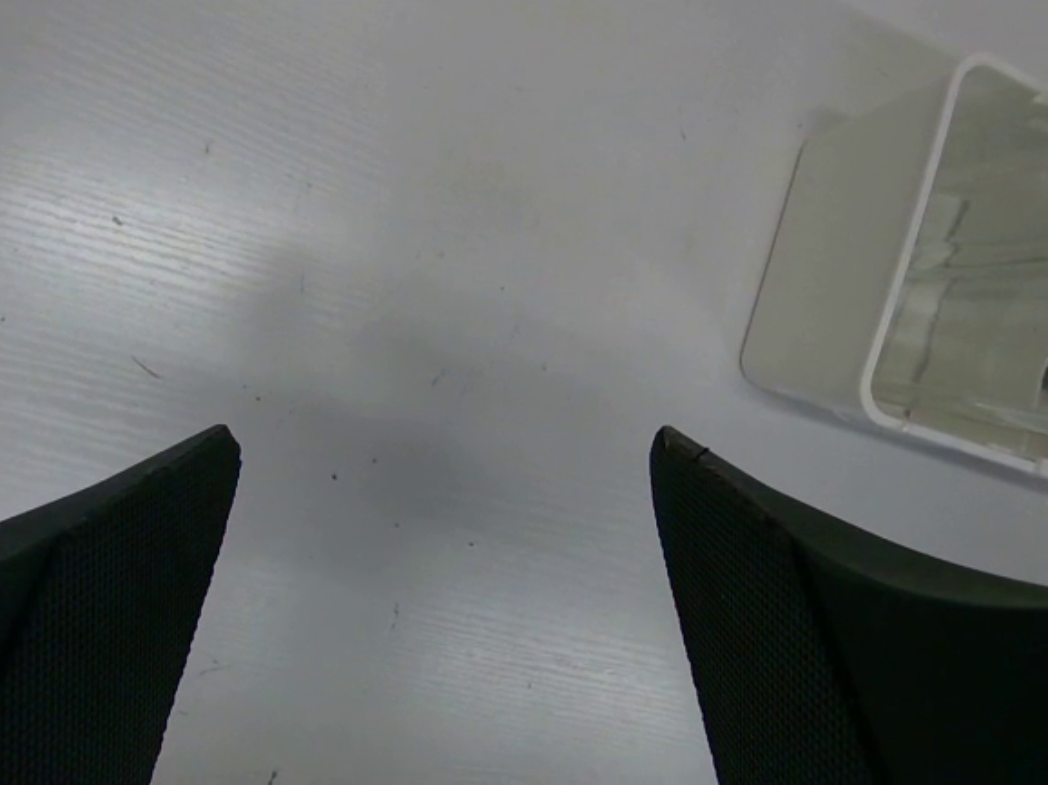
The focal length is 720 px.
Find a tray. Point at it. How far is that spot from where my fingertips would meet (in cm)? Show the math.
Where the fingertips would meet: pixel (438, 436), depth ≈ 14.9 cm
Tray: pixel (816, 260), depth ≈ 30.6 cm
Forward = object depth - fingertip depth = 30.6 - 14.9 = 15.7 cm
Right of the fingertips ≈ 15.7 cm
Down from the fingertips ≈ -5.8 cm
Straight-line distance = √(forward² + right² + down²) = √(15.7² + 15.7² + (-5.8)²) = 22.9 cm
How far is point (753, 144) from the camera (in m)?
0.339
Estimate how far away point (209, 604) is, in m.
0.290
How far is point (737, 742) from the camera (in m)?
0.098
